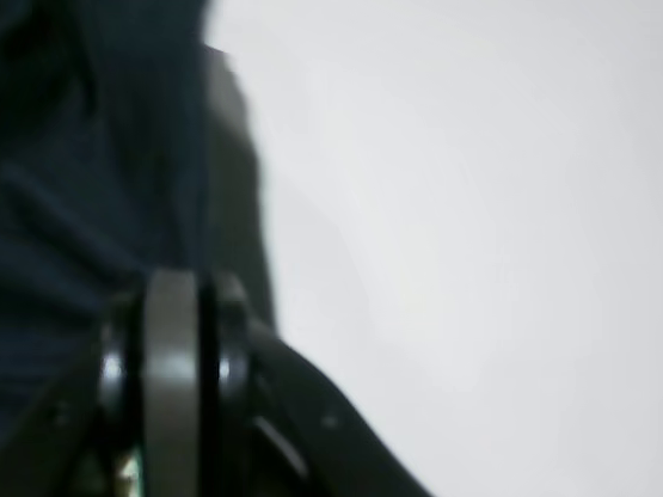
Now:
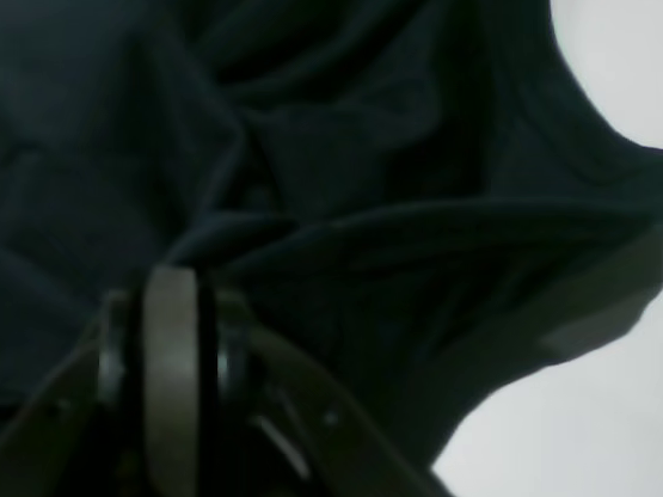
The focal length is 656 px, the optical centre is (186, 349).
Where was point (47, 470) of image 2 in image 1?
on the gripper
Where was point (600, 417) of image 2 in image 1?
out of view
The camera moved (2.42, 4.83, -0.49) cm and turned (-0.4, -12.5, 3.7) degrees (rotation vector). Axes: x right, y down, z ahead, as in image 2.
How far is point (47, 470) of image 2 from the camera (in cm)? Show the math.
In image 1: it moves with the camera, so can't triangulate
Estimated depth ≈ 7.5 cm
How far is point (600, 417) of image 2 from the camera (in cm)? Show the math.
In image 1: out of view, so can't triangulate
Estimated depth ≈ 24.3 cm
